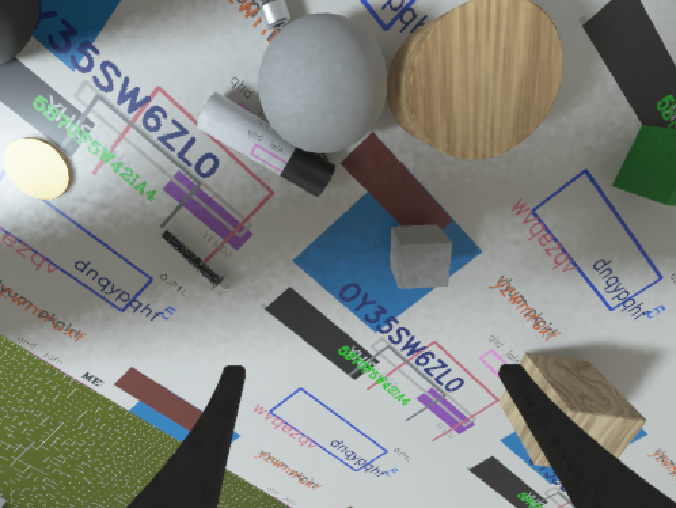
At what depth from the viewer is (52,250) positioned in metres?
0.147

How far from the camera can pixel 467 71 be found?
9.5cm

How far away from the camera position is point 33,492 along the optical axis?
147.6cm

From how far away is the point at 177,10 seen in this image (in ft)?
0.365

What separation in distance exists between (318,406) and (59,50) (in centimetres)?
19.5

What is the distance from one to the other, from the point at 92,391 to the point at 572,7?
5.232ft

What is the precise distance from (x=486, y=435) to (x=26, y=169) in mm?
261

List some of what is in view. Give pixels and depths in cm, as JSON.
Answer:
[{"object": "ball", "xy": [322, 83], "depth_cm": 8.9}, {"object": "cylinder", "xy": [477, 76], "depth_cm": 9.6}, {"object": "cube", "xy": [420, 256], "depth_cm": 13.7}, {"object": "bolt", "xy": [197, 261], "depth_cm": 14.8}, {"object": "battery", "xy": [264, 144], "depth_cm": 11.9}]

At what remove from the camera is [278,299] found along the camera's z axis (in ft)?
0.540

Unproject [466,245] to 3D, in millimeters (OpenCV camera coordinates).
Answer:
(56, -4, 158)

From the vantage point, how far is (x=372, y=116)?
101 millimetres

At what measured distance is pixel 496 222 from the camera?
15.4 cm

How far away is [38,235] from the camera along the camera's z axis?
0.143m

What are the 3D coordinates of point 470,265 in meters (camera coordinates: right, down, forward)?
(0.059, 0.005, 0.162)

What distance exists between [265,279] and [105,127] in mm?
88
